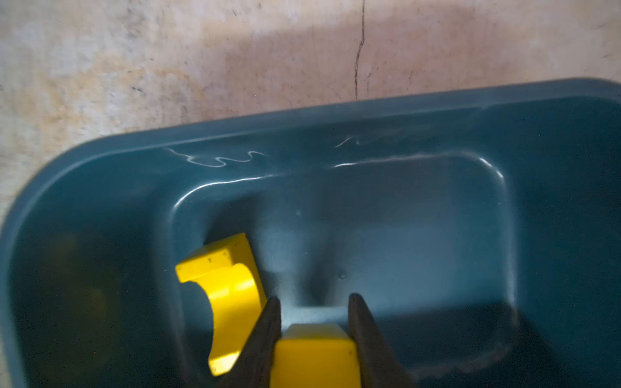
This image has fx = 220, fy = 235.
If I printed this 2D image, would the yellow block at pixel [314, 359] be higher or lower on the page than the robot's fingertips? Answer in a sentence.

The yellow block at pixel [314, 359] is lower in the 2D image.

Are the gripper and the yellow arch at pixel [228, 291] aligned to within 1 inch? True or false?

False.

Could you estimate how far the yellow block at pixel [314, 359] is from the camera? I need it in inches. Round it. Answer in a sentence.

The yellow block at pixel [314, 359] sits about 3 inches away.

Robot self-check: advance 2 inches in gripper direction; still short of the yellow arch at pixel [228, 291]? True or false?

False.

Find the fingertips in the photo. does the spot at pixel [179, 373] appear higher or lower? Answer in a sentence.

The spot at pixel [179, 373] is lower in the photo.

